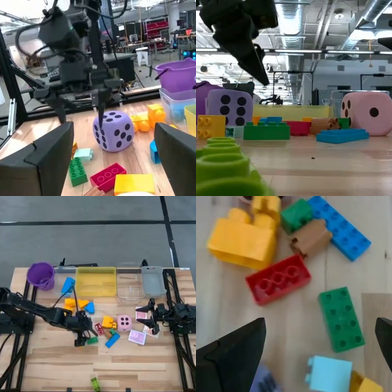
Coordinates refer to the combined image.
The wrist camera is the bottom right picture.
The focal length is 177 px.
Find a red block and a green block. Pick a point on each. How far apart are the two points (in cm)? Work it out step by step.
Red block: pixel (277, 278), depth: about 19.2 cm
Green block: pixel (342, 318), depth: about 18.2 cm
Difference across the image: about 8.0 cm
Depth difference = 19.2 - 18.2 = 1.0 cm
Straight-line distance = sqrt(difference across the image^2 + depth difference^2) = sqrt(8.0^2 + 1.0^2) = 8.1 cm
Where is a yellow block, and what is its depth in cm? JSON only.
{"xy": [243, 240], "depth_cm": 18.5}
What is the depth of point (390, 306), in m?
0.208
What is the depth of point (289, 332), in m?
0.197
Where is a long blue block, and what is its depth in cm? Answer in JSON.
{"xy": [341, 227], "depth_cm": 21.6}
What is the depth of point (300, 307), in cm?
20.4
